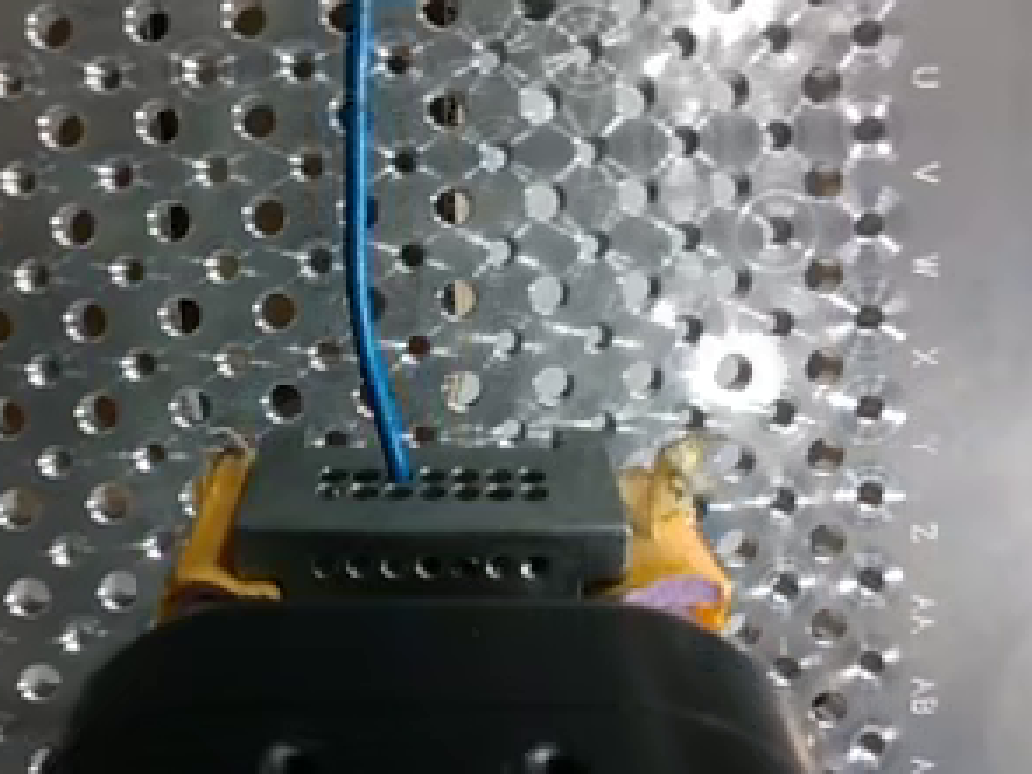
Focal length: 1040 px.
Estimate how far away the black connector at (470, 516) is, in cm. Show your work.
Actual size ≈ 4.2 cm
Edges: (236, 516), (624, 516)
Size in the image = 624 − 236 = 388 px
Depth = focal length × actual size ÷ size in the image = 1040 × 4.2 ÷ 388 = 11.3 cm
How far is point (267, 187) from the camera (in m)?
0.223
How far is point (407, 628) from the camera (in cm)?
8.4
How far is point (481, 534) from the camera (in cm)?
10.9
